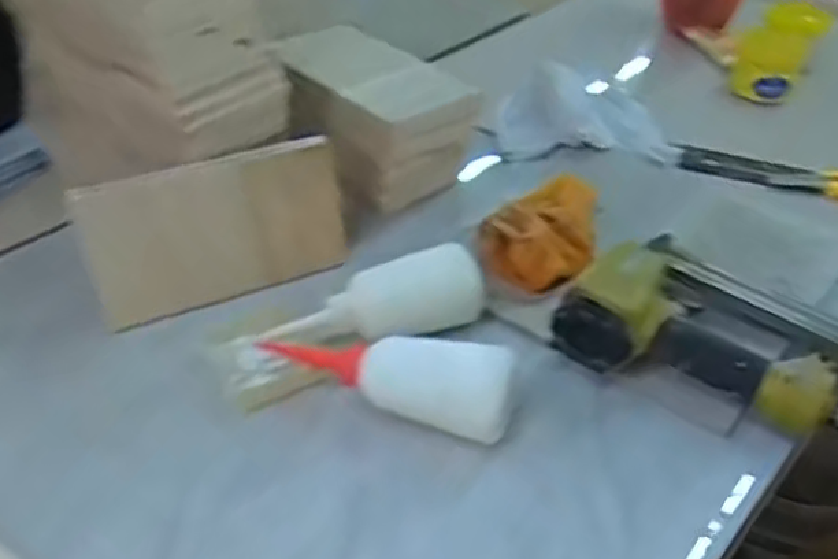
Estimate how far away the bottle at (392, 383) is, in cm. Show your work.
Edge pixels: (258, 346), (515, 378)
Physical size: about 17.8 cm
Size in pixels = sqrt((515 - 258)^2 + (378 - 346)^2) = 259 px
Focal length: about 870 px
Distance = focal length * physical size / size in pixels = 870 * 17.8 / 259 = 59.8 cm
